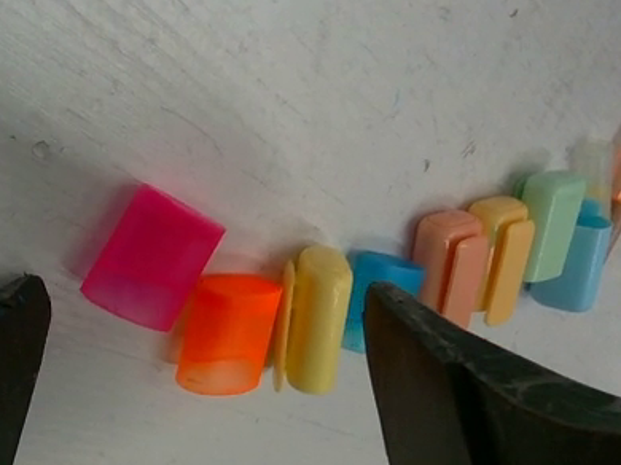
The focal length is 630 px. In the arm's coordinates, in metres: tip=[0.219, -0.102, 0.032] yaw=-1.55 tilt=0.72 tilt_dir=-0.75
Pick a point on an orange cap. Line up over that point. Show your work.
Orange cap: pixel (233, 308)
Where the gripper would land: (178, 273)
Offset right in the image ≈ 0.014 m
Offset up in the image ≈ -0.012 m
Image right, in the arm's axes = (cos(yaw), sin(yaw)) = (cos(-1.55), sin(-1.55)) = (0.021, -1.000)
Image up, in the arm's axes = (-sin(yaw), cos(yaw)) = (1.000, 0.021)
Move = offset right · image right + offset up · image up = 0.014 · (0.021, -1.000) + (-0.012) · (1.000, 0.021) = (-0.012, -0.014) m
Target = tip + move = (0.219, -0.102) + (-0.012, -0.014) = (0.207, -0.116) m
Distance to move = √((-0.012)² + (-0.014)²) = 0.018 m
Lined up before the move (within 0.02 m)? 0.018 < 0.02, so yes
